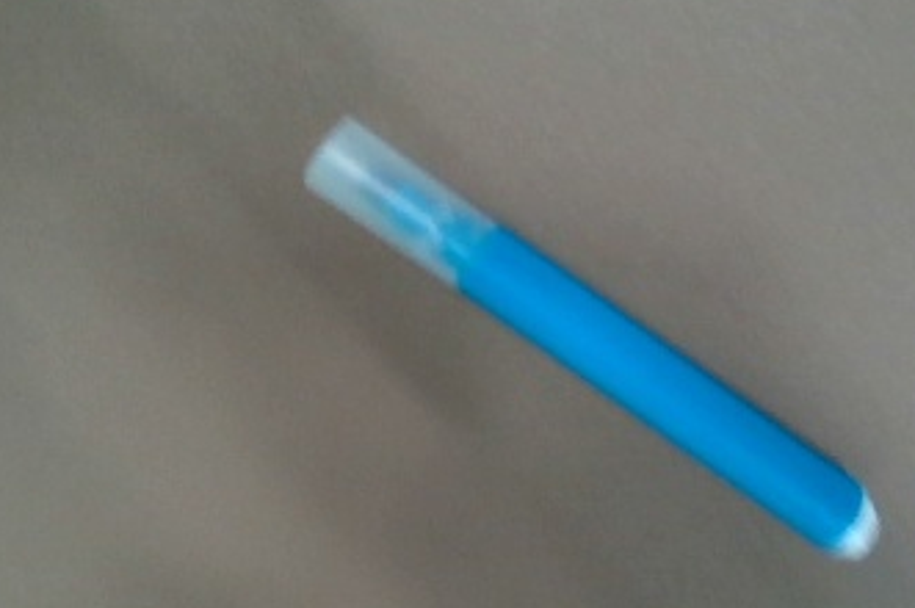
Q1. Estimate depth: the blue marker at (x=357, y=169). Use centimetres. Round it.
A1. 21 cm.

Q2. How long would the blue marker at (x=357, y=169) be if I held it up to a ruler? Use centimetres. Round it.
A2. 14 cm.

